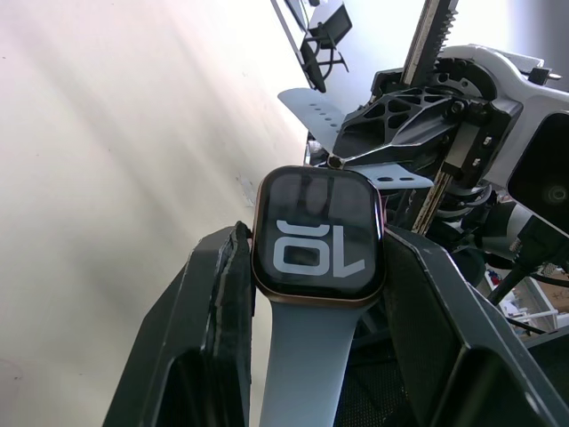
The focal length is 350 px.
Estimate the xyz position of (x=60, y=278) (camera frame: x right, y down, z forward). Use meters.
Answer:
(-0.072, 0.021, 0.111)

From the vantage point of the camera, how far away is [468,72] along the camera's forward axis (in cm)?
14.5

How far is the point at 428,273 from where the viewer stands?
7.0 centimetres

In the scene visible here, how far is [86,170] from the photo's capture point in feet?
0.44

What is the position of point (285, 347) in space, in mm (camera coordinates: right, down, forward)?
(1, 36, 94)

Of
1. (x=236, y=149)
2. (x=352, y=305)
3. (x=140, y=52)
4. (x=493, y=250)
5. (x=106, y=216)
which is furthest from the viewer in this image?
(x=493, y=250)

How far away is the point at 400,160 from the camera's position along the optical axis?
4.97 inches

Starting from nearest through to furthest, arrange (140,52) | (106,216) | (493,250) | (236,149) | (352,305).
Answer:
1. (352,305)
2. (106,216)
3. (140,52)
4. (236,149)
5. (493,250)

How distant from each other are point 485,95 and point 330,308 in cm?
12.1

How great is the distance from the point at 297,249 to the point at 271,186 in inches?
0.79

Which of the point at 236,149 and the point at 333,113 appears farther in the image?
the point at 236,149

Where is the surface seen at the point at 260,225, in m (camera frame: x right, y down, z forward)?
(-0.006, 0.003, 0.093)

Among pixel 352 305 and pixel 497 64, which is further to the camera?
pixel 497 64

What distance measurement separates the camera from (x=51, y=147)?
12.4cm

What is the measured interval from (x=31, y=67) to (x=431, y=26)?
0.15 metres

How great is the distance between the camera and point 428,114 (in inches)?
5.21

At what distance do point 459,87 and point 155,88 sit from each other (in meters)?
0.15

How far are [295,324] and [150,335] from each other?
0.04 m

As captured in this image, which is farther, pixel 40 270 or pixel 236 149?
pixel 236 149

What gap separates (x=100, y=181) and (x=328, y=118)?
0.311 feet

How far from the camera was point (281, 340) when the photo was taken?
9.4 centimetres

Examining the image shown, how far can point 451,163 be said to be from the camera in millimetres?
148

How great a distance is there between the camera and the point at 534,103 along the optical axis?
0.465ft
